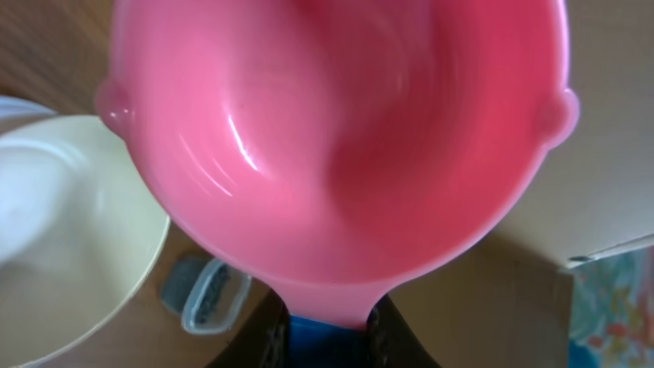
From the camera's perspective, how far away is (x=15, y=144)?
0.709 feet

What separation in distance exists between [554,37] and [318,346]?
0.296 feet

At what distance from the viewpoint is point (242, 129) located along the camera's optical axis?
0.282 ft

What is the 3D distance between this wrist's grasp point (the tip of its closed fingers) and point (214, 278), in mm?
427

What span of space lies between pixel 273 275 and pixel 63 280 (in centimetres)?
27.8

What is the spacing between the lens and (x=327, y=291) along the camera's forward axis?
0.077 meters

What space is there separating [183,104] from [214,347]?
0.748m

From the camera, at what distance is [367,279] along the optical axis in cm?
8.0

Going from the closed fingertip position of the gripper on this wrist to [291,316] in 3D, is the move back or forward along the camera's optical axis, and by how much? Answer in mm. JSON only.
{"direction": "back", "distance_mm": 18}

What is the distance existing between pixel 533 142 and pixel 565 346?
1.081 meters

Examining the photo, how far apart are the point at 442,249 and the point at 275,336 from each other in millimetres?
44

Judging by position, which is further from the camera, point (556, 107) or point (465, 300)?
point (465, 300)

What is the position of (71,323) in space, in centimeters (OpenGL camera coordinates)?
(-19.2, -10.3, -24.5)

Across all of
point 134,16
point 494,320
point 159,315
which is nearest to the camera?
point 134,16

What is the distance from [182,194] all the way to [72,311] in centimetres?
25.4

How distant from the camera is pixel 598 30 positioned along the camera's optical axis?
1.215 ft

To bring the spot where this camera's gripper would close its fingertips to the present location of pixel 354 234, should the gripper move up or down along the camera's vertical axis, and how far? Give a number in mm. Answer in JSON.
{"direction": "up", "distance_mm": 21}

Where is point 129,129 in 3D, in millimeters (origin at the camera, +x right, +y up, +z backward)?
(-46, 13, -77)

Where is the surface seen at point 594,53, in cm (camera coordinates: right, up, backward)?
(31.9, 15.8, -39.3)

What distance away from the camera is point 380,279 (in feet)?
0.260

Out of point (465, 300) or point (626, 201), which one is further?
point (465, 300)

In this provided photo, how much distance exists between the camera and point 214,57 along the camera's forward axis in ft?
0.268

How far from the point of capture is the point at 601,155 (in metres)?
0.519

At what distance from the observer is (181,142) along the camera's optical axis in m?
0.082

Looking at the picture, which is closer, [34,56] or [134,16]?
[134,16]

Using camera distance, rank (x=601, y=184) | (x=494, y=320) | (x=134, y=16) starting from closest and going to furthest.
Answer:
(x=134, y=16) → (x=601, y=184) → (x=494, y=320)

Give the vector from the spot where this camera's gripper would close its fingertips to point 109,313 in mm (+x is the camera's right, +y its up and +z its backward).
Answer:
(-173, -68, -167)
